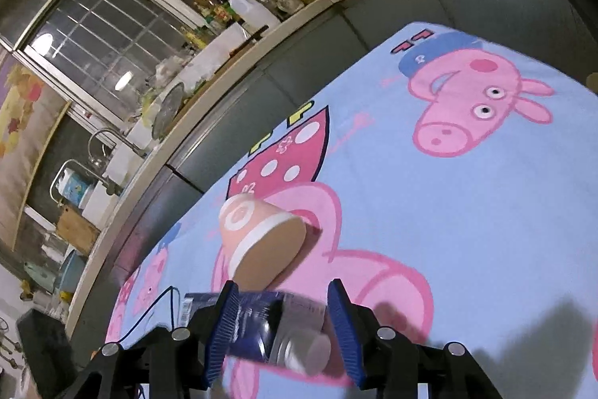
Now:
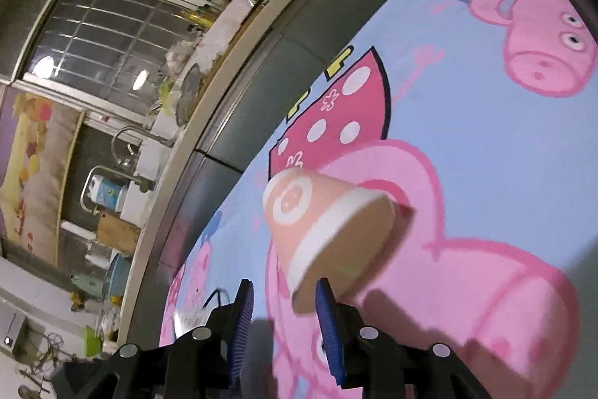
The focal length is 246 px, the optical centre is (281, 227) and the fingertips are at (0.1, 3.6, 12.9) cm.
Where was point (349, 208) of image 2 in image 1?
[274, 223]
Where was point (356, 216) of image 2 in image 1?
[277, 228]
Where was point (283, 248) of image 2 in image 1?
[228, 248]
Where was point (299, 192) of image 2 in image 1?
[245, 210]
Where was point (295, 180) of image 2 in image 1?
[244, 202]
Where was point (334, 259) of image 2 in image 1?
[259, 256]
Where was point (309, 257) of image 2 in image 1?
[242, 254]
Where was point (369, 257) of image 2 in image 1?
[289, 260]
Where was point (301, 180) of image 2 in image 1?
[249, 202]
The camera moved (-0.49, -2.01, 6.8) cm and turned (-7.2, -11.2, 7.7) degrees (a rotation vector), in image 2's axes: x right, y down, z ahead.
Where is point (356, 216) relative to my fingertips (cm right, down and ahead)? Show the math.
In image 1: (277, 228)
Lens distortion: too large to triangulate
Depth by eye: about 11.7 cm
Right of the camera: about 3.7 cm
Down from the camera: about -0.6 cm
From the fingertips = (right, down, depth) - fingertips = (3.7, -0.6, 11.7) - (0.1, 3.6, 12.9) = (3.6, -4.2, -1.2) cm
Between the fingers? no
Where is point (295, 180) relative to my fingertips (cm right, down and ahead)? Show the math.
In image 1: (244, 202)
Lens distortion: small
Corrected for the turn = (244, 202) rotated by (7.2, 11.2, -7.7) degrees = (287, 173)
Disparity in x = 287 - 295 = -8 px, too small to triangulate
Depth by eye: about 16.3 cm
Right of the camera = (x - centre x) * depth / focal length = (295 - 281) * 16.3 / 246 = 0.9 cm
Down from the camera = (y - centre y) * depth / focal length = (180 - 227) * 16.3 / 246 = -3.1 cm
From the fingertips = (right, down, depth) - fingertips = (0.9, -3.1, 16.3) - (0.1, 3.6, 12.9) = (0.8, -6.7, 3.4) cm
Between the fingers? no
